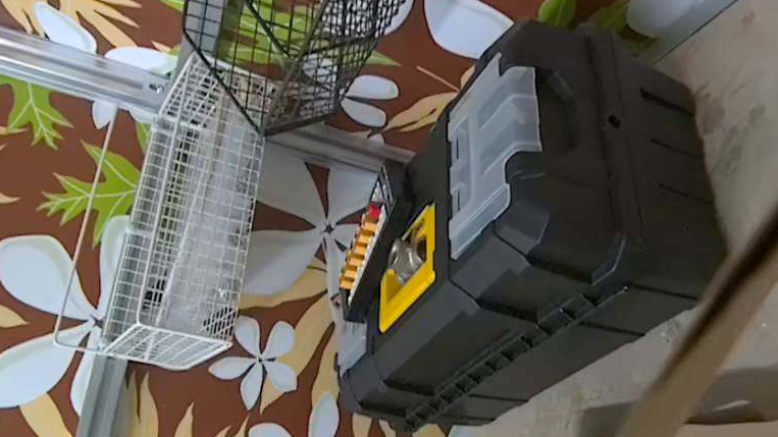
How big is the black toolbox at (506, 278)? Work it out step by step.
Actual span ≈ 41.2 cm
Edge pixels: (387, 420), (673, 80)
Span in pixels = √((673 - 387)² + (420 - 80)²) = 444 px
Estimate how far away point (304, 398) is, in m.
0.797
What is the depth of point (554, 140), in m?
0.473
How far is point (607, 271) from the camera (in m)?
0.454
